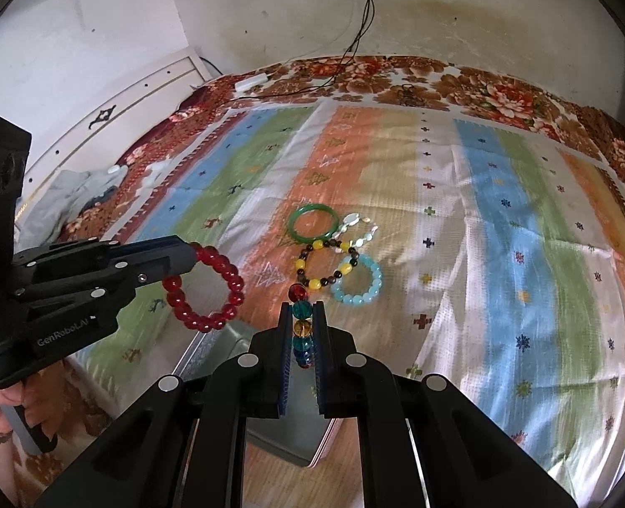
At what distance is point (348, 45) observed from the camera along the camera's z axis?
0.75m

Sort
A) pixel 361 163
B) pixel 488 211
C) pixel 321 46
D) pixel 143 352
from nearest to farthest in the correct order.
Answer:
pixel 143 352, pixel 488 211, pixel 361 163, pixel 321 46

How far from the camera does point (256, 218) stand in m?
0.39

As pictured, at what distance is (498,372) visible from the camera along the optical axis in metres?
0.20

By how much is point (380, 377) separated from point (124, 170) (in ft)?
2.83

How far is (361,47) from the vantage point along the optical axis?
74.0cm

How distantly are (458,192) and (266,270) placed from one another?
31.8 centimetres

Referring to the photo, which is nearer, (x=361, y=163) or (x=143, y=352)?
(x=143, y=352)

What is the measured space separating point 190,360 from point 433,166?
465 millimetres

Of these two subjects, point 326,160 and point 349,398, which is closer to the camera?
point 349,398

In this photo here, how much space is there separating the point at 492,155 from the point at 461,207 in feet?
0.73

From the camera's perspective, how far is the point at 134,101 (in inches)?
28.92

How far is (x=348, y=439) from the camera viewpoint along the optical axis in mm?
185

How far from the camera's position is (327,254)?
332mm

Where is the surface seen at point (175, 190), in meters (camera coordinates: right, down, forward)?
(-0.303, -0.141, 0.498)

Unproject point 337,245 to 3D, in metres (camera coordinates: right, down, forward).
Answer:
(0.032, -0.011, 0.330)

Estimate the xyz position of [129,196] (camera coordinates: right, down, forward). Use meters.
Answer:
(-0.481, -0.149, 0.538)

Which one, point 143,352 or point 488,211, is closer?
point 143,352

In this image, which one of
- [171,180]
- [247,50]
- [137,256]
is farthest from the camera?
[247,50]

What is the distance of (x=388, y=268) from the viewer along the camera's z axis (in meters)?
0.30

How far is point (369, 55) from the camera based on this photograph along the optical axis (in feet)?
2.48

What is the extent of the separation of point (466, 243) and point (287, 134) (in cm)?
46.1

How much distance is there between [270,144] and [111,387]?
55.9 centimetres
